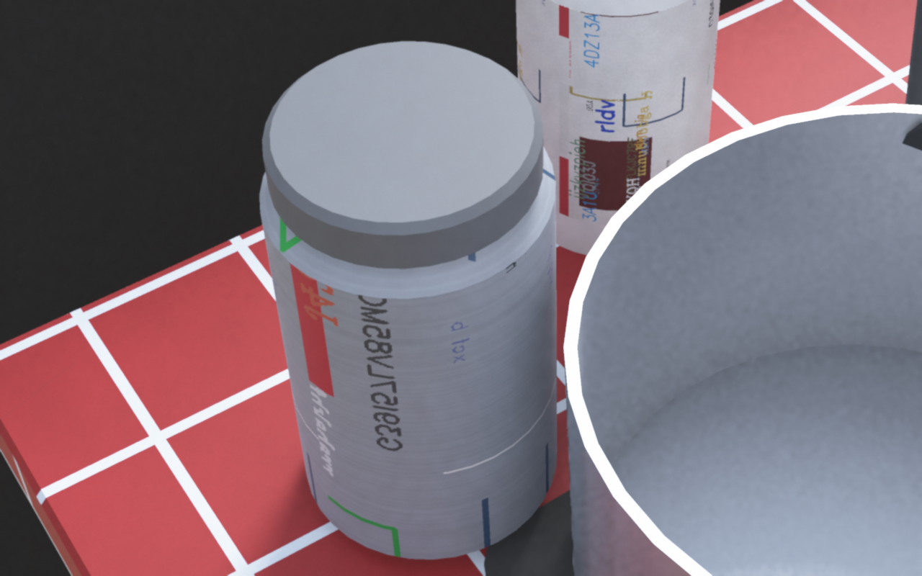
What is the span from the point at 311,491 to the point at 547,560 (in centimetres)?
6.9

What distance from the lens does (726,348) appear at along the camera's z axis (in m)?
0.531

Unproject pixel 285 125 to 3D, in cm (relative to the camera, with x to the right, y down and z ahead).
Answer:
(-4.1, -3.8, 42.8)

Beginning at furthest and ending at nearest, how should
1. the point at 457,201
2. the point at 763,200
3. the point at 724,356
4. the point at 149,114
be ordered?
1. the point at 149,114
2. the point at 724,356
3. the point at 763,200
4. the point at 457,201

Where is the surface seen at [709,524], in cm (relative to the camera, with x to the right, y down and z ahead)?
(6.8, 6.5, 50.1)

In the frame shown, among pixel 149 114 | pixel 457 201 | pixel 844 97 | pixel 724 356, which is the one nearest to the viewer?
pixel 457 201

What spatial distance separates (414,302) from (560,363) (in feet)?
0.455

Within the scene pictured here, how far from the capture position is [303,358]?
1.485ft

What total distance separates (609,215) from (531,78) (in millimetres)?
52

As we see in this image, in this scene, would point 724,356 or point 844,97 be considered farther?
point 844,97

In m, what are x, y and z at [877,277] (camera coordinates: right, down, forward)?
(0.119, -0.003, 0.521)

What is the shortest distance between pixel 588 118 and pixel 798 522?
13.1 centimetres

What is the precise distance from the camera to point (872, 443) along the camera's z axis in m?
0.517

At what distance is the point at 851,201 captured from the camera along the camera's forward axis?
0.500m

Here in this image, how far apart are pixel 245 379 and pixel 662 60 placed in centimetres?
15.6

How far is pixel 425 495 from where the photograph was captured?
0.473 m

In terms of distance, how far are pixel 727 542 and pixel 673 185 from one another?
4.02 inches

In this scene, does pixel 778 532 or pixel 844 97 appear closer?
pixel 778 532

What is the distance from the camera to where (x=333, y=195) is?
1.349 ft

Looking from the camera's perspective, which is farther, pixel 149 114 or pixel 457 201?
pixel 149 114

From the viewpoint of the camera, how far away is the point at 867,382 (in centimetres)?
53.2

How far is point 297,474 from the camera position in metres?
0.525

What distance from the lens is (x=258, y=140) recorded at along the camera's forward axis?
0.778 metres
